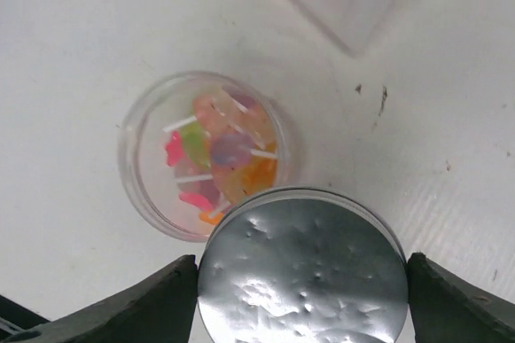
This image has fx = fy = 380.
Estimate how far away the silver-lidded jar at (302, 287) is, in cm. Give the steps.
Physical size ≈ 7.6 cm
Opposite edges: (198, 287), (407, 287)
Size in pixels = 407 - 198 = 209 px
Depth = focal length × physical size / size in pixels = 380 × 7.6 / 209 = 13.8 cm
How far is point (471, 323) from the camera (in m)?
0.089
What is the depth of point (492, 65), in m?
0.224
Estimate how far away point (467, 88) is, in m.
0.227
